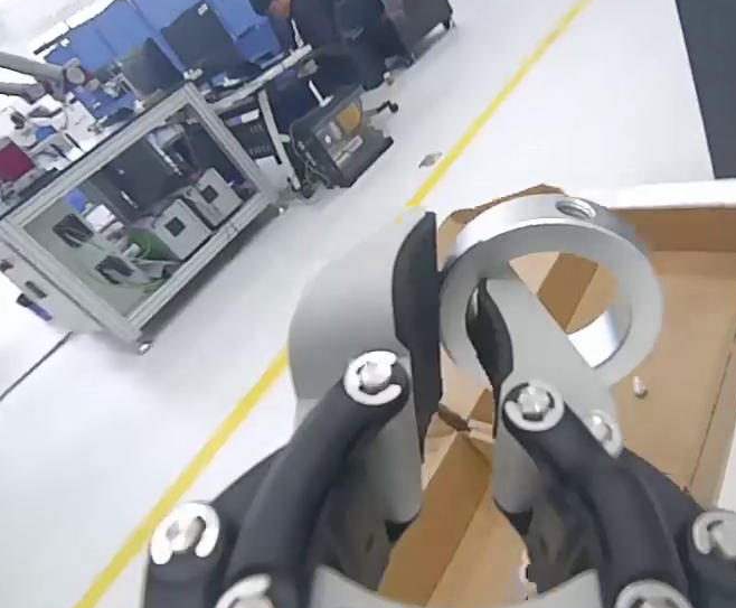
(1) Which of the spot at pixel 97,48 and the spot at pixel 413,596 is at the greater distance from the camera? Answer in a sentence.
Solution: Of the pair the spot at pixel 97,48 and the spot at pixel 413,596, the one farther out is the spot at pixel 97,48.
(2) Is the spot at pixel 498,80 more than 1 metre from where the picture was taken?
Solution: yes
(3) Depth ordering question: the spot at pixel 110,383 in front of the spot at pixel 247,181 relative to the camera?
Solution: yes
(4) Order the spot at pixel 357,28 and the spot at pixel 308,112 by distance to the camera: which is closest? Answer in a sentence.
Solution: Depth-wise, of the spot at pixel 357,28 and the spot at pixel 308,112, the nearer is the spot at pixel 308,112.
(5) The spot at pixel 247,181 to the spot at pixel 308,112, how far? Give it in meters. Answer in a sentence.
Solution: A straight line from the spot at pixel 247,181 to the spot at pixel 308,112 would be 0.60 metres long.
